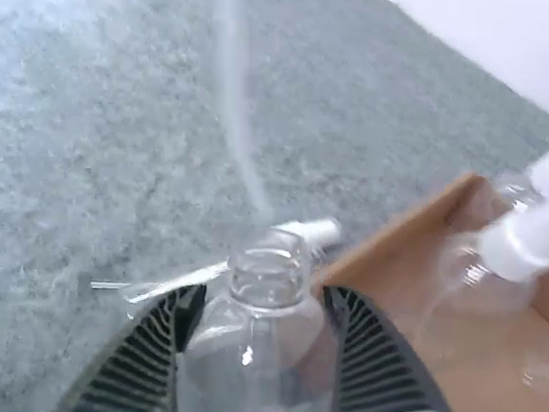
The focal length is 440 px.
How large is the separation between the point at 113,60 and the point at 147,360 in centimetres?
33.4

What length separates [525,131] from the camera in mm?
415

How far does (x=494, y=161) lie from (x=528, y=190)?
189mm

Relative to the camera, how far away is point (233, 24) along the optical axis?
430 millimetres

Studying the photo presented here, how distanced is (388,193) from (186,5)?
0.274 metres

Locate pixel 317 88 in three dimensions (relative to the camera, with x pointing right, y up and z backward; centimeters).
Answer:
(3.9, 10.6, -39.6)

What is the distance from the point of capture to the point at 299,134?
0.357 metres

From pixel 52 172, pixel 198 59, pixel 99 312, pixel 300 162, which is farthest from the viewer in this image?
pixel 198 59

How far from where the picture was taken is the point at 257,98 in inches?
14.72

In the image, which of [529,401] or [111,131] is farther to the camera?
[111,131]

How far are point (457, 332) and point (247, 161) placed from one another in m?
0.186

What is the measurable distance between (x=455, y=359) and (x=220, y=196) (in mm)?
184

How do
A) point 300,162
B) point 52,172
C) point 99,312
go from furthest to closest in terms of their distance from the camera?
1. point 300,162
2. point 52,172
3. point 99,312

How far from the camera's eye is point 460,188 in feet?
0.930

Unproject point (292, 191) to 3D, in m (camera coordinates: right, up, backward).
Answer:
(0.013, 0.011, -0.322)

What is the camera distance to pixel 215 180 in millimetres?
315

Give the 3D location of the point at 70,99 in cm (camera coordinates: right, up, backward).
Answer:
(-15.4, 8.0, -33.6)

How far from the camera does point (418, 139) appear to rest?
14.97 inches

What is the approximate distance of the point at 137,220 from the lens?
0.285 meters

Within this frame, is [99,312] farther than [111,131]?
No

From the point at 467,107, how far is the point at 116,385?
419 mm

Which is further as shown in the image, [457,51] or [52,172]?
[457,51]

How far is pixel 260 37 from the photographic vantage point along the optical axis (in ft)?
1.396
